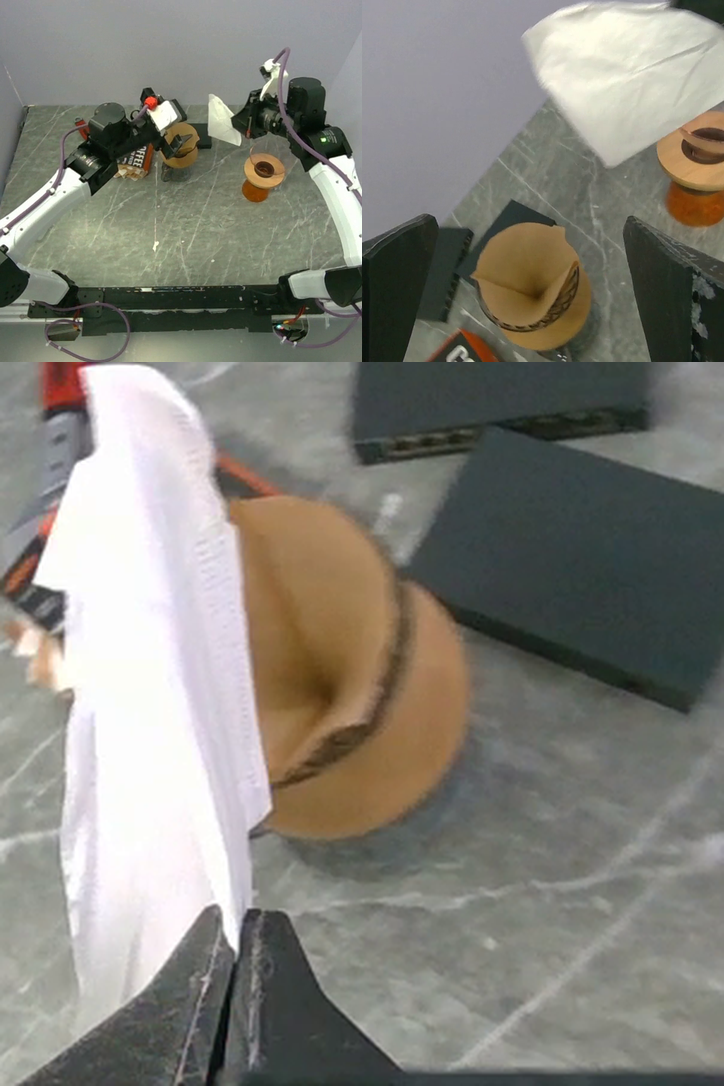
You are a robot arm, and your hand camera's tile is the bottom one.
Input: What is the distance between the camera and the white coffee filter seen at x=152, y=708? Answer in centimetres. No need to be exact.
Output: 13 centimetres
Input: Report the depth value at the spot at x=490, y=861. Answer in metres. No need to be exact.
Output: 0.50 metres
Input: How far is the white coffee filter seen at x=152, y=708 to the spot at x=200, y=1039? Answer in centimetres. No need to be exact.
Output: 5 centimetres
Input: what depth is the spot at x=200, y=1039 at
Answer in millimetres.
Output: 91 millimetres
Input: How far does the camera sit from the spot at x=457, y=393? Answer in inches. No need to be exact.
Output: 23 inches
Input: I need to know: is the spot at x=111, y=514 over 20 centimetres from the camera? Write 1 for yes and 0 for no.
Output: 0
